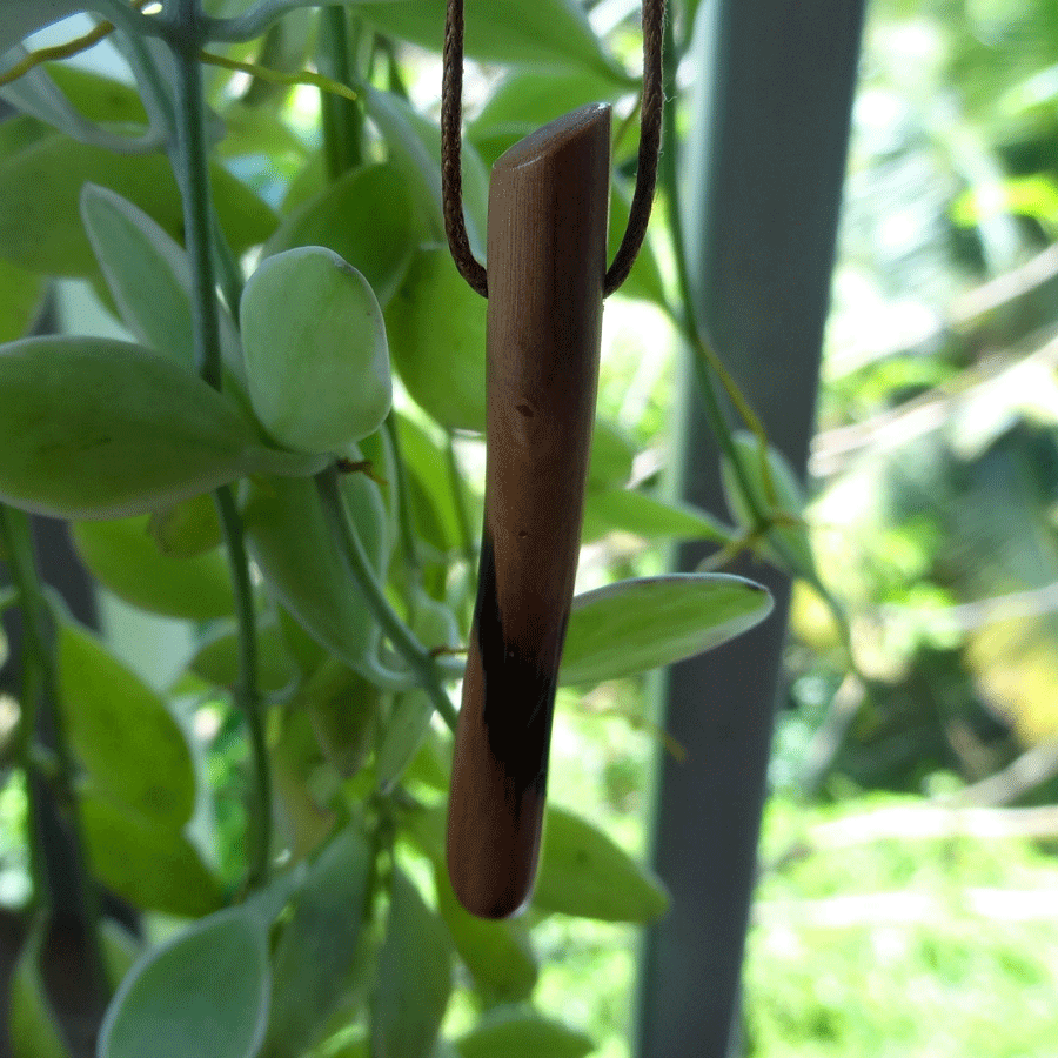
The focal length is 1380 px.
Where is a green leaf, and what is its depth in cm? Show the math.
Pixel: (657, 623)
Edges: (563, 651), (768, 593)
Apparent span = √((768 - 563)² + (651 - 593)²) = 213 px
Physical span ≈ 2.1 cm
Distance = focal length × physical span / apparent span = 1380 × 2.1 / 213 = 13.6 cm
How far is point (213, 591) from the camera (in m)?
0.18
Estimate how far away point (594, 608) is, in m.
0.13
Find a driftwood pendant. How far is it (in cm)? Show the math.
Pixel: (530, 493)
Edges: (489, 916), (566, 116)
Apparent span = √((566 - 489)² + (916 - 116)²) = 804 px
Physical span ≈ 6.8 cm
Distance = focal length × physical span / apparent span = 1380 × 6.8 / 804 = 11.7 cm
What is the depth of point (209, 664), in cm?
18.3
